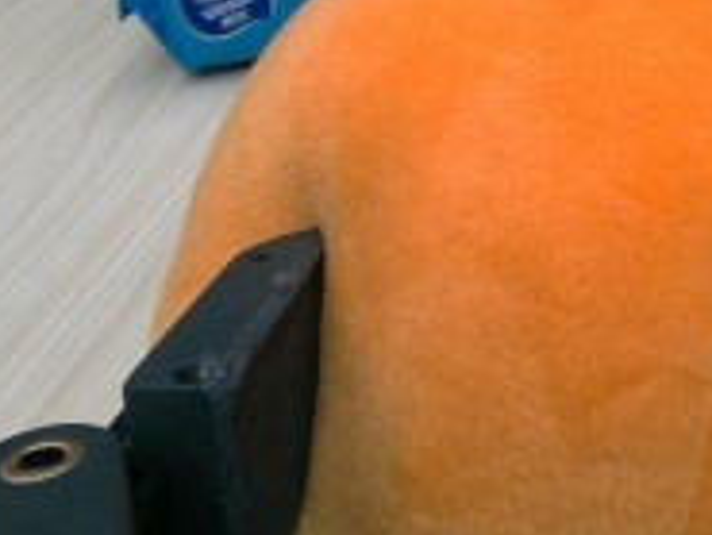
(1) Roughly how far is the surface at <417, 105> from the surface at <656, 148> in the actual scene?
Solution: ~23 millimetres
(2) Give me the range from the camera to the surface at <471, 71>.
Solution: ~80 millimetres
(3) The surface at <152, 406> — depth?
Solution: ~68 millimetres
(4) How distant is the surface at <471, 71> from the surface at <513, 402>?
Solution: ~32 millimetres
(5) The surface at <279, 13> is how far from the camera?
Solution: ~298 millimetres
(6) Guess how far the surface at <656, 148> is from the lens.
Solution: ~72 millimetres
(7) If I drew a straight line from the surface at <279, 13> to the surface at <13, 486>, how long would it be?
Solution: ~255 millimetres
